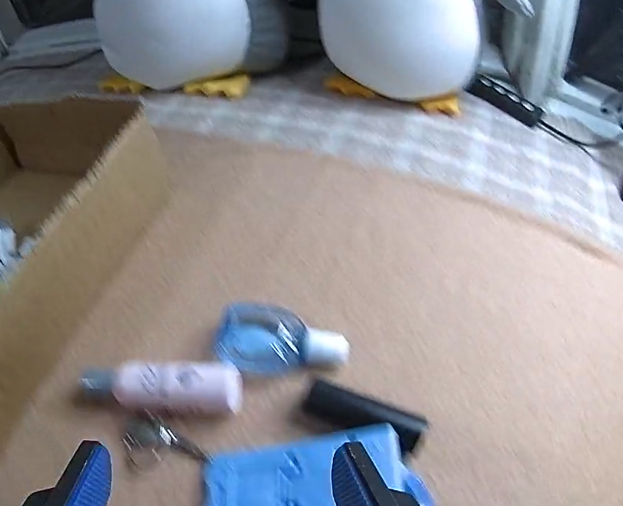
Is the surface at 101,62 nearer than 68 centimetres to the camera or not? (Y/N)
Y.
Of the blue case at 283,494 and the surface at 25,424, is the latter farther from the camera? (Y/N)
Y.
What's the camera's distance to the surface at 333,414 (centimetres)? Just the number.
17.0
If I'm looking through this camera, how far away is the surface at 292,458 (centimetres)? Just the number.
15.7
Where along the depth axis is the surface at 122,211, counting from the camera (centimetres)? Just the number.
22.4
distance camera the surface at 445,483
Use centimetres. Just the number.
16.1
